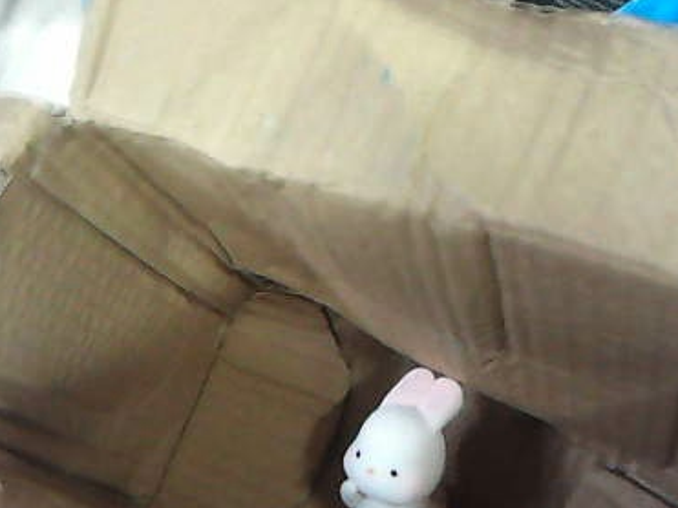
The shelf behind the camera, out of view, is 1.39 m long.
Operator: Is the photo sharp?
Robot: No, it looks somewhat blurry and low in detail.
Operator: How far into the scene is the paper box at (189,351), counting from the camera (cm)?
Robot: 29.1 cm
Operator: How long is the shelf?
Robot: It is 1.39 m long.
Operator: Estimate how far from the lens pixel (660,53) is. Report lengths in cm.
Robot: 17.3 cm
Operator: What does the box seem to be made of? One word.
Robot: Cardboard
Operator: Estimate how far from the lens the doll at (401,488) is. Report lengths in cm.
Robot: 24.1 cm
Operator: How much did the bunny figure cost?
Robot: I can't tell its price from the photo.
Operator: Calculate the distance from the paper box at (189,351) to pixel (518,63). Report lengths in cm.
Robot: 16.5 cm
